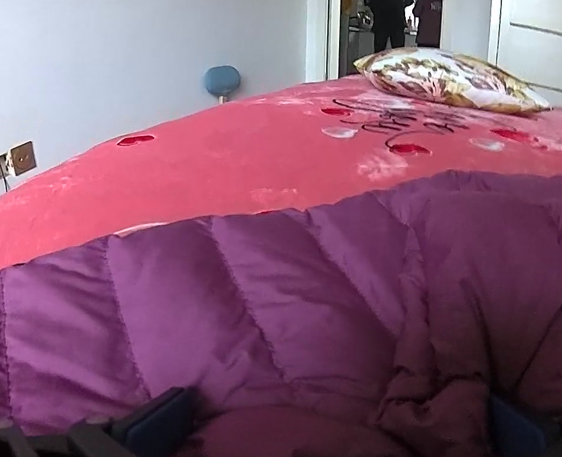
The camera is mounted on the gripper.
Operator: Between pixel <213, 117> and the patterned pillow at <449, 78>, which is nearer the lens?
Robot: pixel <213, 117>
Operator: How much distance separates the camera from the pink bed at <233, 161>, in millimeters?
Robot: 409 millimeters
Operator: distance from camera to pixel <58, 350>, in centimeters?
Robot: 12.8 centimeters
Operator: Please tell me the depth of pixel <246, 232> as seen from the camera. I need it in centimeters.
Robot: 17.1 centimeters
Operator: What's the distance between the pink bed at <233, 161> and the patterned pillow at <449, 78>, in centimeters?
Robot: 52.9 centimeters
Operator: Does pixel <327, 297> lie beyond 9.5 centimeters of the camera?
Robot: yes
